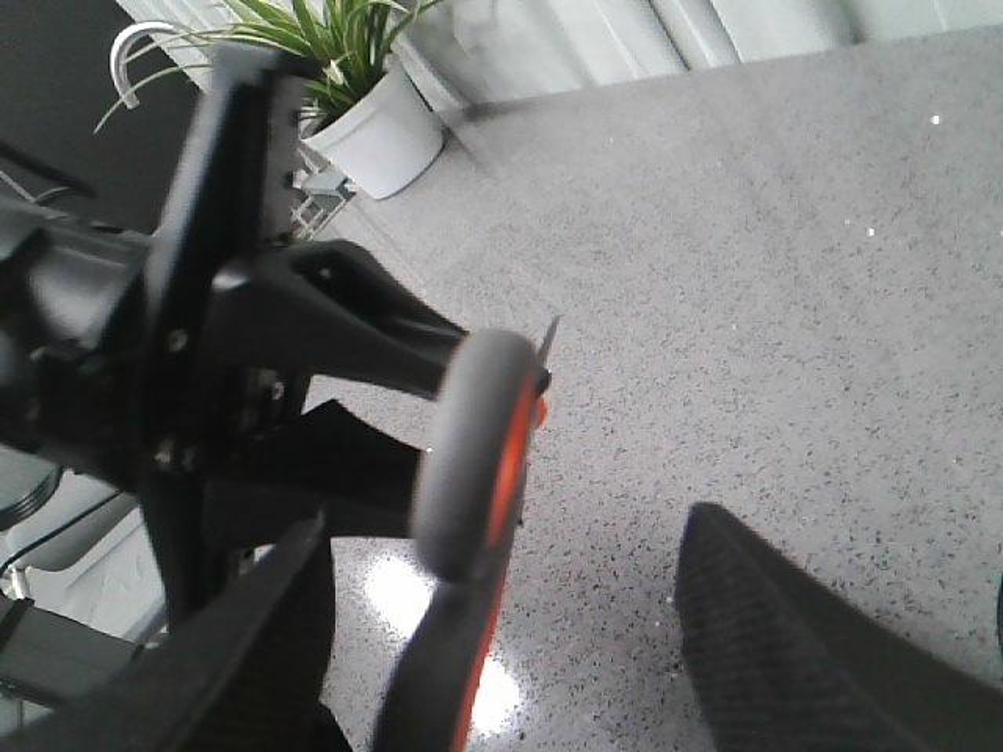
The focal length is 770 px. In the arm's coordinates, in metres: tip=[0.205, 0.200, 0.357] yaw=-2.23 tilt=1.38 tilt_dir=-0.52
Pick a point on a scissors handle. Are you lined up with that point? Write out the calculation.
Scissors handle: at (478, 455)
Spot straight below the gripper: (512, 568)
Gap right in the image: about 0.005 m (measured in the arm's xy plane; from this camera angle, the point appears left of the landing spot)
Gap up in the image: about 0.006 m
Image right, in the arm's axes = (cos(yaw), sin(yaw)) = (cos(-2.23), sin(-2.23)) = (-0.612, -0.790)
Image up, in the arm's axes = (-sin(yaw), cos(yaw)) = (0.790, -0.612)
Move = gap right * image right + gap up * image up = 0.005 * (-0.612, -0.790) + 0.006 * (0.790, -0.612) = (0.002, -0.008) m
Target = tip + move = (0.205, 0.200) + (0.002, -0.008) = (0.207, 0.192) m
Distance to move = sqrt(0.002^2 + (-0.008)^2) = 0.008 m
Lined up (within 0.02 m)? 0.008 < 0.02, so yes
